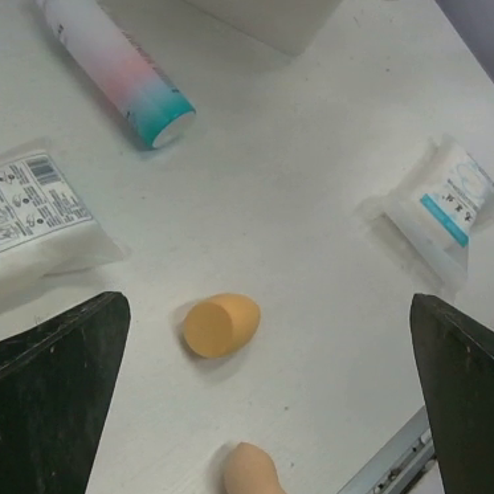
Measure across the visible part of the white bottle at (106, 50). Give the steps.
Actual size ~ 3.9 cm
Edge pixels: (85, 69), (126, 34)
Size in the image = sqrt((126 - 85)**2 + (69 - 34)**2) = 54 px
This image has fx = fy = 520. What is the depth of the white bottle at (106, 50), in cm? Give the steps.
Distance from the camera = focal length * actual size / size in the image = 520 * 3.9 / 54 = 37.6 cm
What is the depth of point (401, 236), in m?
0.50
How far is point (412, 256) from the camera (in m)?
0.50
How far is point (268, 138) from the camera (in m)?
0.46
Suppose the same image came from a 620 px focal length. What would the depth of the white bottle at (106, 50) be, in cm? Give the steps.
Distance from the camera = focal length * actual size / size in the image = 620 * 3.9 / 54 = 44.8 cm
